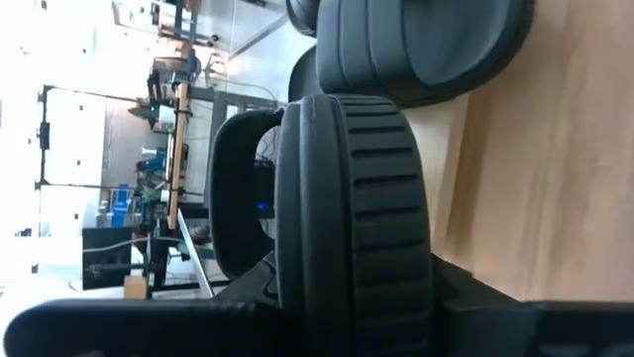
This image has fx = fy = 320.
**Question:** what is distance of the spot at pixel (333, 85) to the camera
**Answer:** 0.217 m

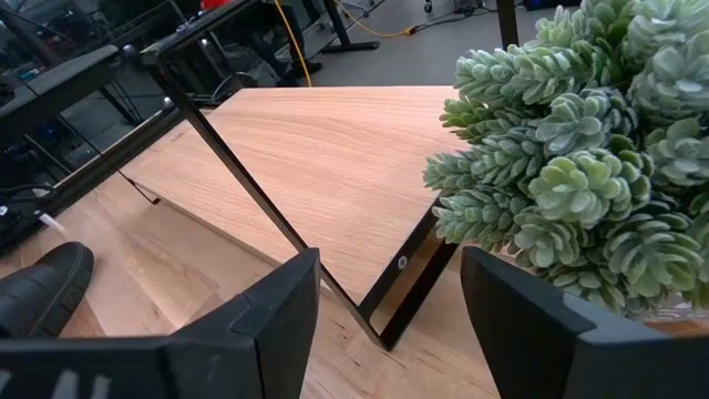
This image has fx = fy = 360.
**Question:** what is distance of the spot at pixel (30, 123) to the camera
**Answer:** 0.771 m

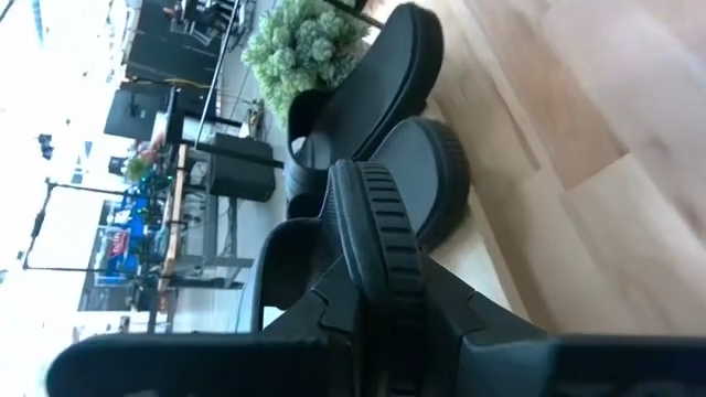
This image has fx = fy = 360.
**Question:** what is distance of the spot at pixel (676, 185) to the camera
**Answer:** 0.176 m

